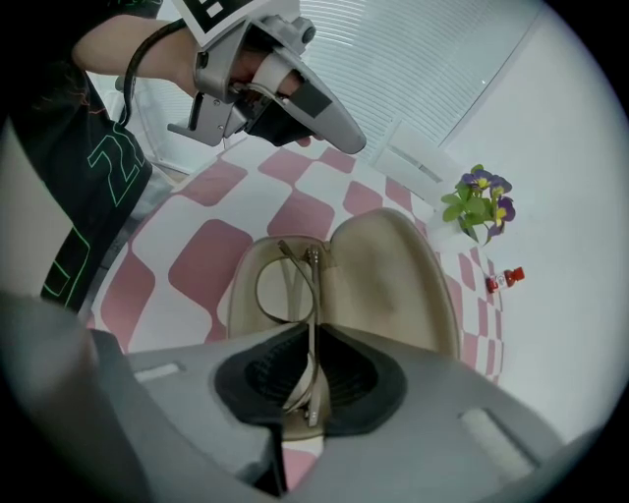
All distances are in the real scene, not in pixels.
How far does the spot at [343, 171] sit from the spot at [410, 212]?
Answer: 14.5 cm
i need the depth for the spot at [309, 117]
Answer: 9.1 cm
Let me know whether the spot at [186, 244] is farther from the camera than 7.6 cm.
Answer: yes
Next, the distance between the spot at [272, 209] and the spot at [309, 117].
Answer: 10.4 cm
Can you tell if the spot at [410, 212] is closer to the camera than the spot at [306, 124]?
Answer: no
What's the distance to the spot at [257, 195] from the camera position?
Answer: 17.0 cm
